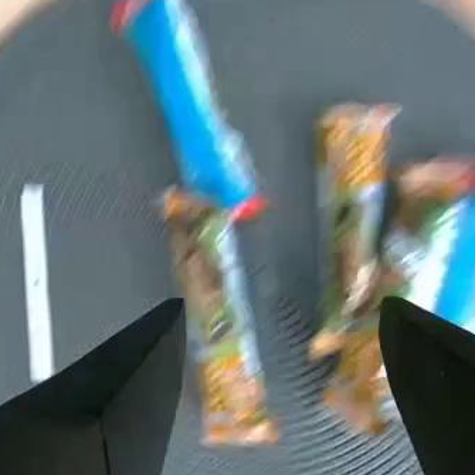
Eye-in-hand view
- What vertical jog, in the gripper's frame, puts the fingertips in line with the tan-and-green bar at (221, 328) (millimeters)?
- The up/down move of the end effector in its own frame that lines it up with the tan-and-green bar at (221, 328) is 61mm down.
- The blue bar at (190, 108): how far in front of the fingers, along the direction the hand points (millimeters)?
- Counting only the direction the gripper points, the blue bar at (190, 108) is ahead of the jaw tips by 129mm.
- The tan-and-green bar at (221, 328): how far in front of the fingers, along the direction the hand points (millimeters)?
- Counting only the direction the gripper points, the tan-and-green bar at (221, 328) is ahead of the jaw tips by 92mm.
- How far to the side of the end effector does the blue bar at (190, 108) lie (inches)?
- The side-to-side move that centers the gripper on the blue bar at (190, 108) is 1.3in left.
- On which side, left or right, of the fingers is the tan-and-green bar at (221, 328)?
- To bring the tool in line with the tan-and-green bar at (221, 328), nudge it left.
